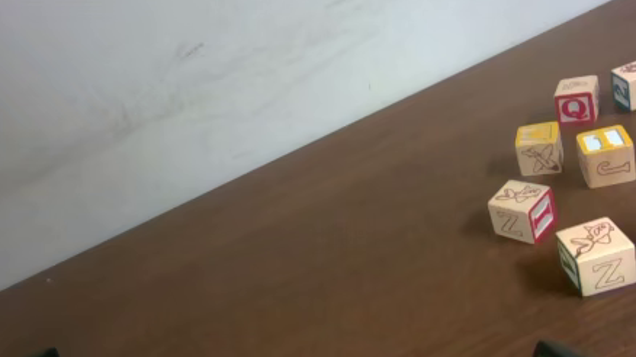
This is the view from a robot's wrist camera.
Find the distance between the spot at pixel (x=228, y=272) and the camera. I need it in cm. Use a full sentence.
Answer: The spot at pixel (x=228, y=272) has a depth from the camera of 45.5cm.
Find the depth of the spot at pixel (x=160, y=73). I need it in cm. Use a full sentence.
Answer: The spot at pixel (x=160, y=73) has a depth from the camera of 57.0cm.
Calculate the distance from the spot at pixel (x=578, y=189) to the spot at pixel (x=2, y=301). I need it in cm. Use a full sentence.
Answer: Between the spot at pixel (x=578, y=189) and the spot at pixel (x=2, y=301), the distance is 70.0cm.
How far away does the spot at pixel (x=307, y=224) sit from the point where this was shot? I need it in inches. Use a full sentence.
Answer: The distance between the lens and the spot at pixel (x=307, y=224) is 18.5in.
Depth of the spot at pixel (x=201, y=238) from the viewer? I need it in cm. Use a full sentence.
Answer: The distance between the lens and the spot at pixel (x=201, y=238) is 53.5cm.
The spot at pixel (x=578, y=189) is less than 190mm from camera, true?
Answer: Nope
